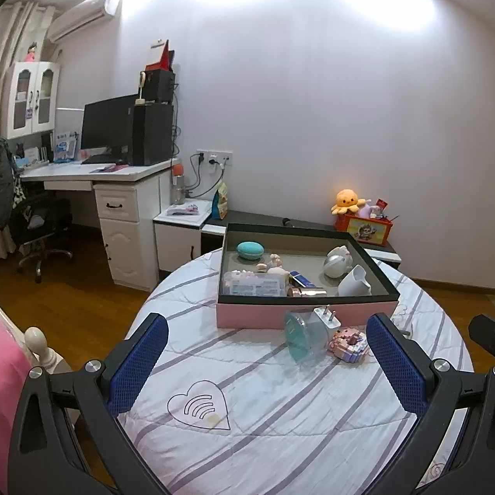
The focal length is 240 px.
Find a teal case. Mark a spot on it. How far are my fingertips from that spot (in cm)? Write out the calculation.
Where the fingertips would meet: pixel (264, 308), depth ~ 13.1 cm
Teal case: pixel (250, 249), depth ~ 45.8 cm
Forward = object depth - fingertip depth = 45.8 - 13.1 = 32.7 cm
Right of the fingertips ~ -2.7 cm
Down from the fingertips ~ -2.7 cm
Distance = sqrt(forward**2 + right**2 + down**2) = sqrt(32.7**2 + (-2.7)**2 + (-2.7)**2) = 32.9 cm
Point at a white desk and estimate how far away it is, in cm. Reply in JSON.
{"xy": [115, 176], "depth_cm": 99.6}
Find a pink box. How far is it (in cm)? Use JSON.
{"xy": [251, 316], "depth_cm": 30.5}
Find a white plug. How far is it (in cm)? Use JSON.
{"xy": [325, 318], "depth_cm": 28.9}
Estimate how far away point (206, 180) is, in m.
1.497
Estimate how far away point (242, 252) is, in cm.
45.7
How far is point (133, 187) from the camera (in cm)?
102.0
